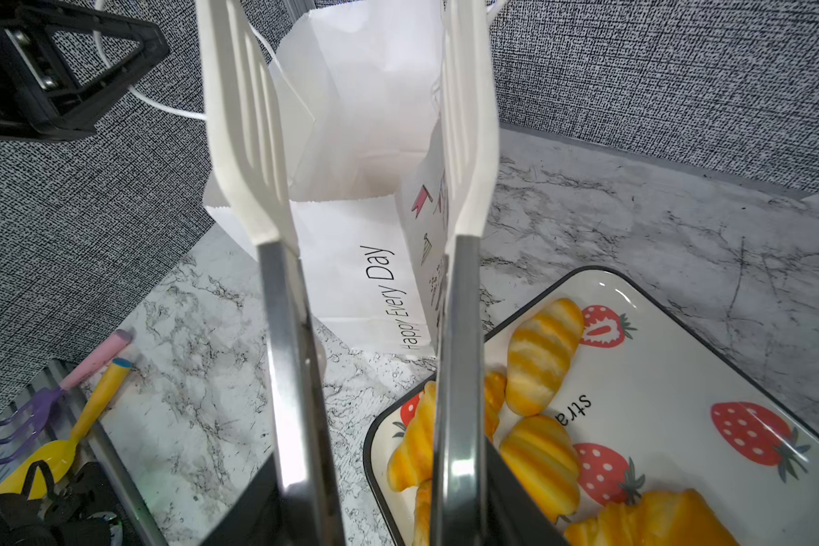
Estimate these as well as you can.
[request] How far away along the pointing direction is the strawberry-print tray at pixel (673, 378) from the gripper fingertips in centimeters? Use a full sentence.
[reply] The strawberry-print tray at pixel (673, 378) lies ahead of the gripper tips, along the gripper axis, by 16.0 cm.
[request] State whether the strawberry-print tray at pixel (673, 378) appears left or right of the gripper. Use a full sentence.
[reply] The strawberry-print tray at pixel (673, 378) is positioned to the gripper's right.
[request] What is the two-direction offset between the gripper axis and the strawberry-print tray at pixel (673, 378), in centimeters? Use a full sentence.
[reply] Aligning the claw with the strawberry-print tray at pixel (673, 378) in the gripper's own frame takes 29.1 cm to the right and 14.8 cm down.
